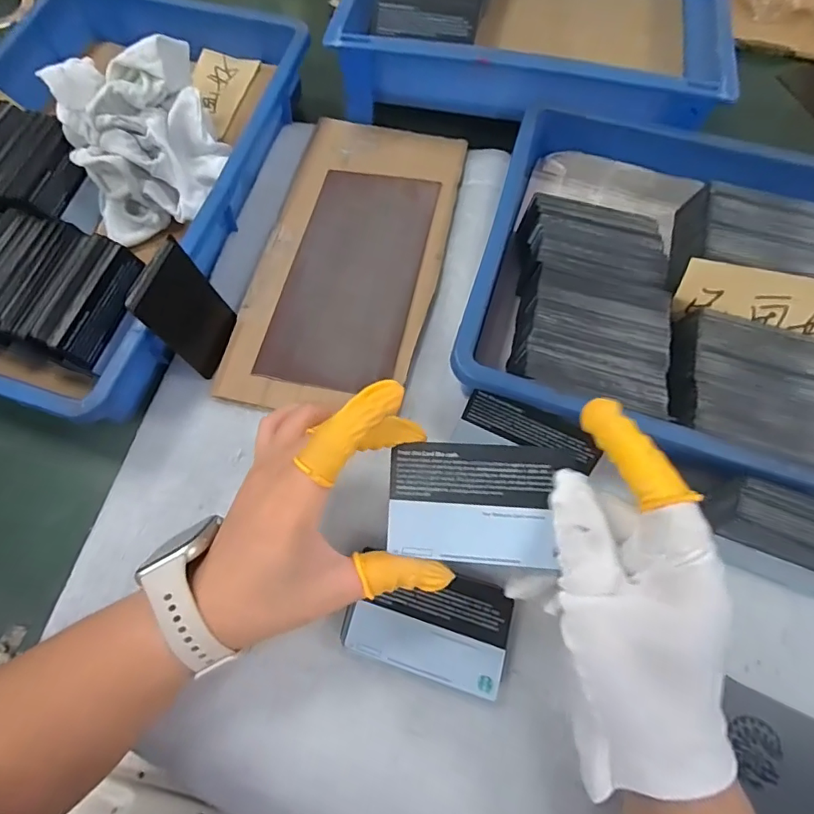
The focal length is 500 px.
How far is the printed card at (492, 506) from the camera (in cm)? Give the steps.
Edges: (392, 450), (575, 464)
Actual span: about 8.6 cm
Apparent span = sqrt((575 - 392)^2 + (464 - 450)^2) = 184 px
Distance from the camera = focal length * actual span / apparent span = 500 * 8.6 / 184 = 23.4 cm
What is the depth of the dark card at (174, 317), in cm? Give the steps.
Edges: (144, 268), (227, 344)
Actual span: about 7.6 cm
Apparent span = sqrt((227 - 144)^2 + (344 - 268)^2) = 113 px
Distance from the camera = focal length * actual span / apparent span = 500 * 7.6 / 113 = 33.6 cm
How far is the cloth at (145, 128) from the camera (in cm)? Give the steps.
Edges: (74, 57), (148, 240)
Actual span: about 15.2 cm
Apparent span = sqrt((148 - 74)^2 + (240 - 57)^2) = 197 px
Distance from the camera = focal length * actual span / apparent span = 500 * 15.2 / 197 = 38.6 cm
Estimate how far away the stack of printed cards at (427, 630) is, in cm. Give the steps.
Edges: (347, 610), (504, 663)
Actual span: about 9.6 cm
Apparent span = sqrt((504 - 347)^2 + (663 - 610)^2) = 166 px
Distance from the camera = focal length * actual span / apparent span = 500 * 9.6 / 166 = 28.9 cm
